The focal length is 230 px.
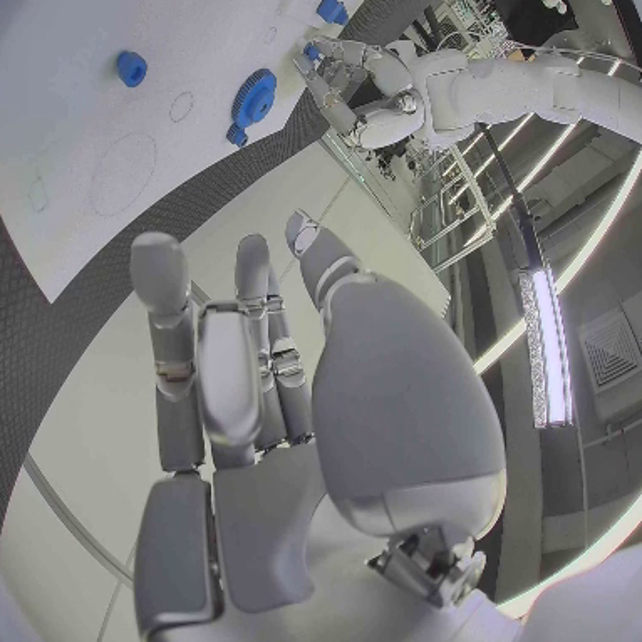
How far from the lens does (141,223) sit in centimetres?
19.1

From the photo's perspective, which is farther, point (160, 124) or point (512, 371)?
point (512, 371)

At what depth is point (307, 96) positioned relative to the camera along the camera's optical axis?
33.5 cm

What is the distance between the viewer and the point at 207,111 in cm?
16.2

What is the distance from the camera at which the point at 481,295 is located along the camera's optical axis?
2.202 meters

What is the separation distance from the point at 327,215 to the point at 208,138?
35.74 inches

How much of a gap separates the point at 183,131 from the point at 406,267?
4.004 ft

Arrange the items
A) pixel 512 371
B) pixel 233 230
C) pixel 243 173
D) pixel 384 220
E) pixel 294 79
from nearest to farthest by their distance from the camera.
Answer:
pixel 294 79 → pixel 243 173 → pixel 233 230 → pixel 384 220 → pixel 512 371

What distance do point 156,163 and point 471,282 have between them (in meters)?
2.992

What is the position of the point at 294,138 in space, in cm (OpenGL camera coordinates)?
(-6.6, 34.5, -46.4)

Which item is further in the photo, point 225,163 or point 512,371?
point 512,371

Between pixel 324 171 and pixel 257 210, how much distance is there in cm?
39.7

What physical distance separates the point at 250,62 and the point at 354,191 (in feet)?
3.445

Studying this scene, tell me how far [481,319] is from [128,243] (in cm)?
276.3

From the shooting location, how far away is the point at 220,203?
36.7 cm

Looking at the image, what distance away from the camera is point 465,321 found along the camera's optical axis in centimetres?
218.9

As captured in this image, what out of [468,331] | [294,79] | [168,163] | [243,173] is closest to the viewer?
[168,163]

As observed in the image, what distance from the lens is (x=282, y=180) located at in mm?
970

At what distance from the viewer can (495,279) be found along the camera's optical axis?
210.1 centimetres

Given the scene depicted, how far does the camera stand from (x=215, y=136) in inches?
8.08

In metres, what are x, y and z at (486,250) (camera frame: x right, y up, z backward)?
(2.067, 0.686, -2.299)

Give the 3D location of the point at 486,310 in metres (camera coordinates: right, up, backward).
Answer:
(1.827, 0.071, -2.088)

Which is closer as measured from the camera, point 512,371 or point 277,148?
point 277,148
